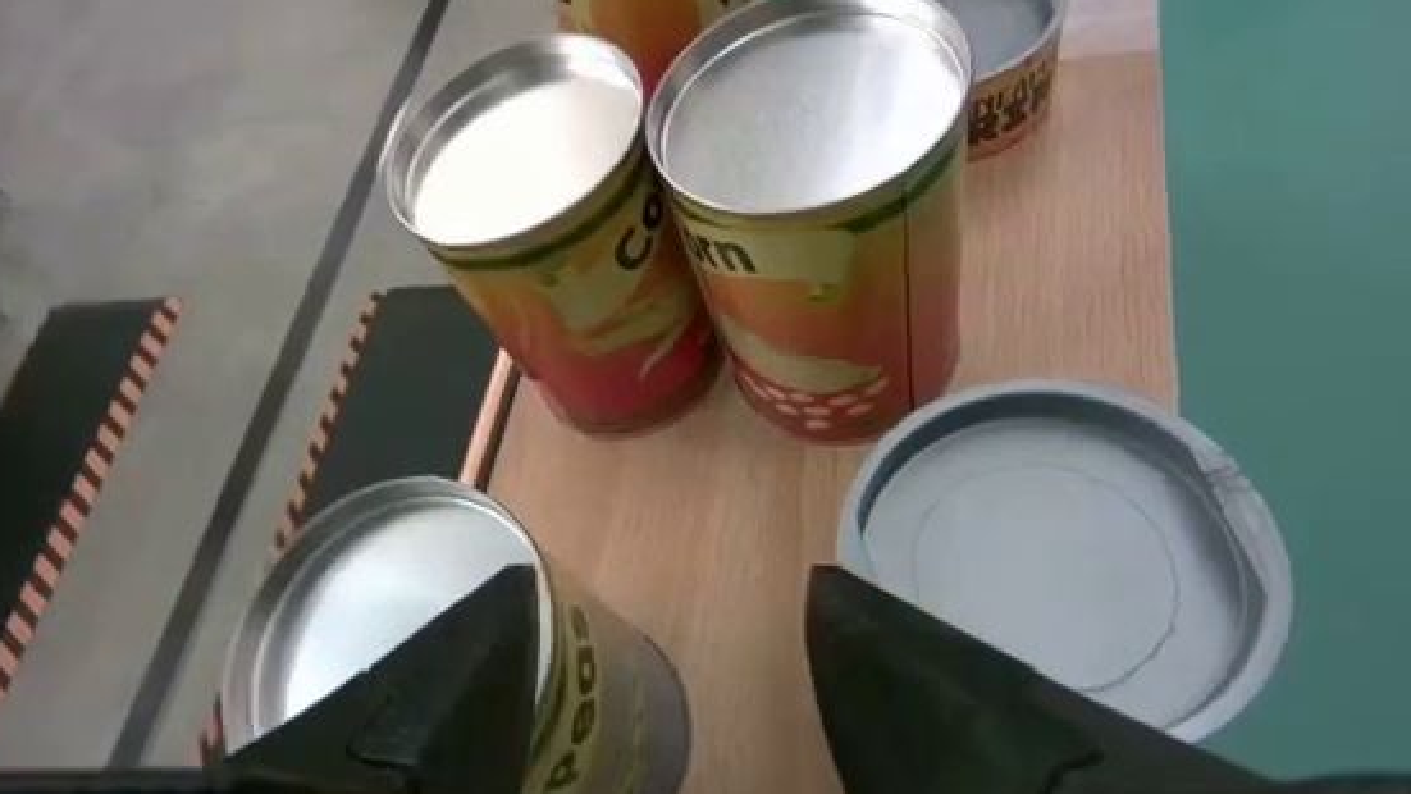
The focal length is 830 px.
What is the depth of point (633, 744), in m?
0.18
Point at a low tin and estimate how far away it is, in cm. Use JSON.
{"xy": [1056, 516], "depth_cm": 14.0}
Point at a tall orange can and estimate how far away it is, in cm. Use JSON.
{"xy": [810, 101], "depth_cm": 17.6}
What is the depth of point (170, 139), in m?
2.38
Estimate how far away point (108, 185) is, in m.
2.38
